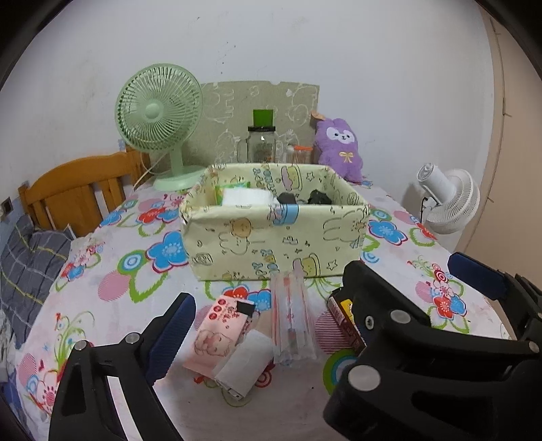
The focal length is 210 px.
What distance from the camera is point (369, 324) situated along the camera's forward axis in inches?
2.45

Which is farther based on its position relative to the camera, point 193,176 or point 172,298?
point 193,176

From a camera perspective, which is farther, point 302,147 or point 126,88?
point 302,147

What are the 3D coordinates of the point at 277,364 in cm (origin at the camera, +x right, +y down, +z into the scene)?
(0.4, 11.2, 15.9)

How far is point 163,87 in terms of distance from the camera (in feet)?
0.98

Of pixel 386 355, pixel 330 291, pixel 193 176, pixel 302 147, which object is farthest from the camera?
pixel 302 147

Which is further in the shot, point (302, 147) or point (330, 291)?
point (302, 147)

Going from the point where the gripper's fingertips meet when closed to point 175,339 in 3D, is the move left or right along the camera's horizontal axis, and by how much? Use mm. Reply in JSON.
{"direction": "left", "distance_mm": 47}

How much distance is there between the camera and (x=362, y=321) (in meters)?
0.07

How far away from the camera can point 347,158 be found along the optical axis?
0.52 m

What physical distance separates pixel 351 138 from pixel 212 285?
55.1 centimetres

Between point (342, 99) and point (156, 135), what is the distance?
56.1 cm

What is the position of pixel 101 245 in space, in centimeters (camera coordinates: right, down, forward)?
(-31.1, 1.4, 28.3)

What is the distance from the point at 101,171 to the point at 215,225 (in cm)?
69.3

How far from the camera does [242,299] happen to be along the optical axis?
0.715 ft

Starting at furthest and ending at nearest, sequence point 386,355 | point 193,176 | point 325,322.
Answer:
point 193,176 → point 325,322 → point 386,355

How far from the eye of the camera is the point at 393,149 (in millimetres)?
648

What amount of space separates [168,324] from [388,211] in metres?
0.46

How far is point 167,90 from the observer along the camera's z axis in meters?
0.31

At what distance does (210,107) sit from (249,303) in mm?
583

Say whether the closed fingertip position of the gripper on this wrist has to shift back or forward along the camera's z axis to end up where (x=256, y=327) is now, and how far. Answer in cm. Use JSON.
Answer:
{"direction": "forward", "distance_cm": 4.8}

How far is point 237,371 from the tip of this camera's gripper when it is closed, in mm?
76

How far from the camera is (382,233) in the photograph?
33.4cm

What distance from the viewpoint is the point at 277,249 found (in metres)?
0.21

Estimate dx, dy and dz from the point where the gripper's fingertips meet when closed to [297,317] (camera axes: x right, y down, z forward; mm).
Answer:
(22, 36, 43)

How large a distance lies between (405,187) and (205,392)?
0.94m

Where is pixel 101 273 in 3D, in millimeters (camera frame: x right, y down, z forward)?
(-256, 54, 229)
